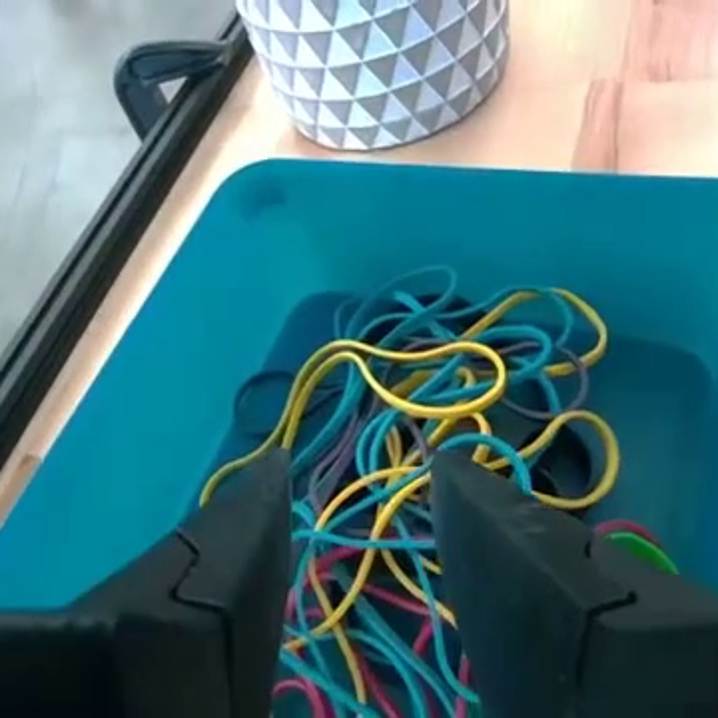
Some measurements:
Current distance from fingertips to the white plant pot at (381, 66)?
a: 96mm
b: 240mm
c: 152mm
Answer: b: 240mm
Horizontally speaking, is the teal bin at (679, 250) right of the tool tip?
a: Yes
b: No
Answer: a: Yes
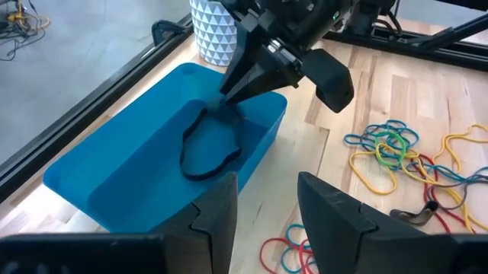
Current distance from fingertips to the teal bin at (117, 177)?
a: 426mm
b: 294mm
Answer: b: 294mm
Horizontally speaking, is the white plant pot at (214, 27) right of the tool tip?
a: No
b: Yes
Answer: a: No
